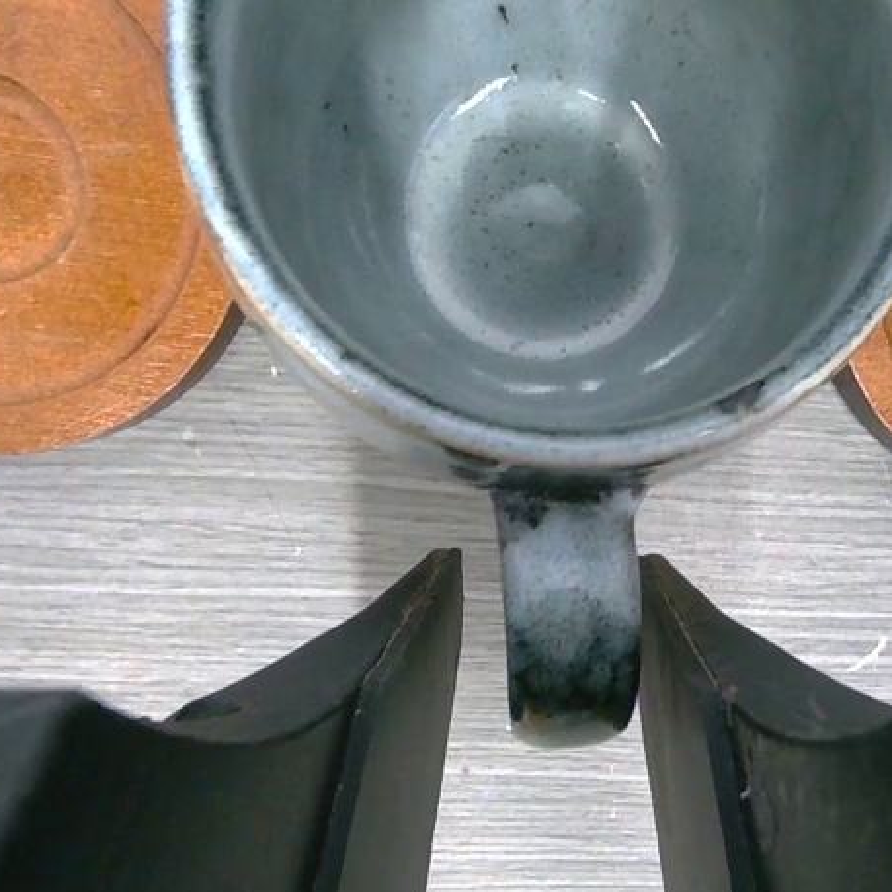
the wooden coaster at pixel [86, 301]/the grey-teal mug at pixel [555, 243] closer to jaws: The grey-teal mug.
